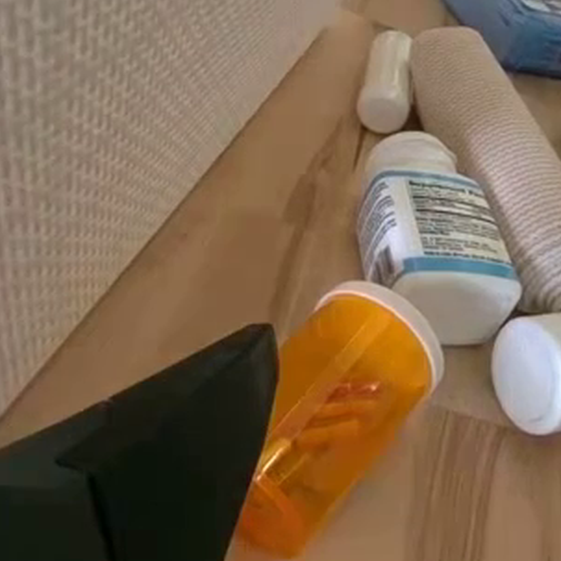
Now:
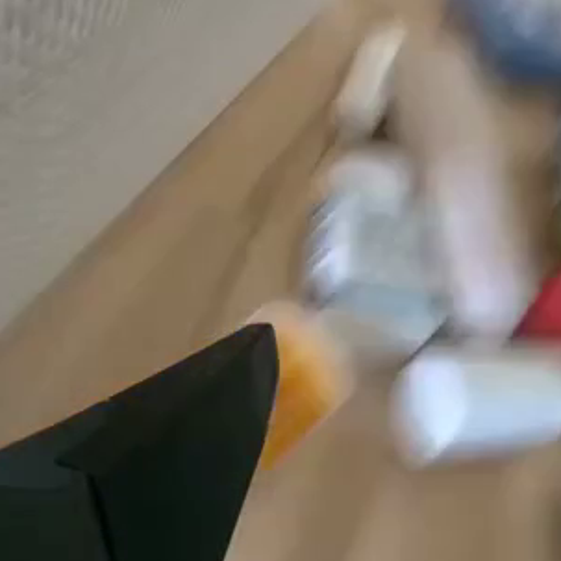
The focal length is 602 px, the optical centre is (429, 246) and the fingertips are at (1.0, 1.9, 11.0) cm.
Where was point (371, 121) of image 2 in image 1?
[399, 113]
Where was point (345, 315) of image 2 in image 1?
[417, 295]
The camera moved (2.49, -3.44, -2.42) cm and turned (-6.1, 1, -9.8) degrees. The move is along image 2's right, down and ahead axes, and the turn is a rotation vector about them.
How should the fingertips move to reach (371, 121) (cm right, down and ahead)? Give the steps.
In image 1: (399, 113)
Lens distortion: small
With the camera's turn undone = (399, 113) rotated by (6.1, -1, 9.8) degrees = (417, 40)
Shift in y = 40 - 121 = -81 px
Pixels from centre = 40 - 246 = -206 px
Depth = (focal length * move down - pixels from centre * move ahead) / shift = (602 * (-3.44) - (-206) * (-2.42)) / (-81) = (-2070.88 - 498.52) / (-81) = -2569.4 / (-81) = 31.7 cm
Right of the camera = (x - centre x) * depth / focal length = (371 - 429) * 31.7 / 602 = -3.1 cm
Down from the camera = (y - centre y) * depth / focal length = (121 - 246) * 31.7 / 602 = -6.6 cm
Offset = (right, down, depth) - fingertips = (-3.1, -6.6, 31.7) - (1.0, 1.9, 11.0) = (-4.1, -8.5, 20.7) cm
Between the fingers? no
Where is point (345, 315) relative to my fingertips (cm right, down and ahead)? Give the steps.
In image 1: (417, 295)
Lens distortion: small
With the camera's turn undone = (417, 295) rotated by (6.1, -1, 9.8) degrees = (404, 227)
Shift in y = 227 - 315 = -88 px
Pixels from centre = 227 - 246 = -19 px
Depth = (focal length * move down - pixels from centre * move ahead) / shift = (602 * (-3.44) - (-19) * (-2.42)) / (-88) = (-2070.88 - 45.98) / (-88) = -2116.86 / (-88) = 24.1 cm
Right of the camera = (x - centre x) * depth / focal length = (345 - 429) * 24.1 / 602 = -3.4 cm
Down from the camera = (y - centre y) * depth / focal length = (315 - 246) * 24.1 / 602 = 2.8 cm
Offset = (right, down, depth) - fingertips = (-3.4, 2.8, 24.1) - (1.0, 1.9, 11.0) = (-4.4, 0.9, 13.1) cm
Between the fingers? no
